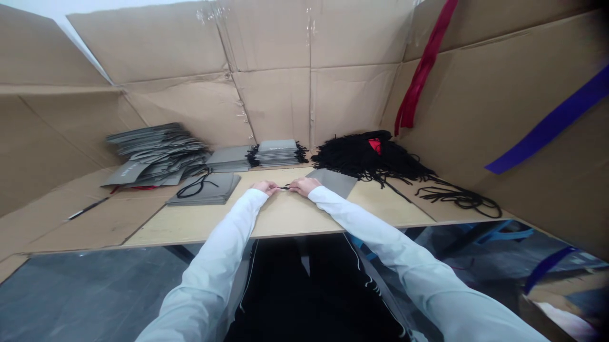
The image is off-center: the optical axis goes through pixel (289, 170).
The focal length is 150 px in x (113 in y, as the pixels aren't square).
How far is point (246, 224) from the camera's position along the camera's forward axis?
1.093ft

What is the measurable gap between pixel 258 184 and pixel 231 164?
297mm

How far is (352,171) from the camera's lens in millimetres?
539

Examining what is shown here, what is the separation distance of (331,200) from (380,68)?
694 millimetres

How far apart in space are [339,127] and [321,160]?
0.826ft

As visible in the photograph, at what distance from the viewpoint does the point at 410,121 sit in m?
0.528

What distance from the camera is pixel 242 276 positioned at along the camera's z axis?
497mm

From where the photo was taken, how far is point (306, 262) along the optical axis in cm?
51.5

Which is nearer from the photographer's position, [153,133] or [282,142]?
[153,133]

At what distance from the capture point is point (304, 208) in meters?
0.401

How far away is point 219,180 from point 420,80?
0.774 m

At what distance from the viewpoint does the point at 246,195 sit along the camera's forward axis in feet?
1.256

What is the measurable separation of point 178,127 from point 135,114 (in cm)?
20.2

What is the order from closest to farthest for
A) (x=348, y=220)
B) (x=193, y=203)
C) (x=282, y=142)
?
(x=348, y=220) < (x=193, y=203) < (x=282, y=142)

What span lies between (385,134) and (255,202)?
56.4 cm

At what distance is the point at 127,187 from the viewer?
1.803 ft

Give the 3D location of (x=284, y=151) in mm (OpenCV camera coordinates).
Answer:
(-20, -106, 640)

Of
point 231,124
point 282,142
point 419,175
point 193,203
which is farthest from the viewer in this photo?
point 282,142

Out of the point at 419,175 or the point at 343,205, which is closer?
the point at 343,205

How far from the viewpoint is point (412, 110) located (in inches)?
19.66

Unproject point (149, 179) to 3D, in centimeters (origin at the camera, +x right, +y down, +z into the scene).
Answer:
(-49.8, 4.2, 53.7)

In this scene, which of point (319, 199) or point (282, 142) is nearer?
point (319, 199)

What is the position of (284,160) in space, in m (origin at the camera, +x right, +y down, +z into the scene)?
(-0.021, -0.056, 0.655)
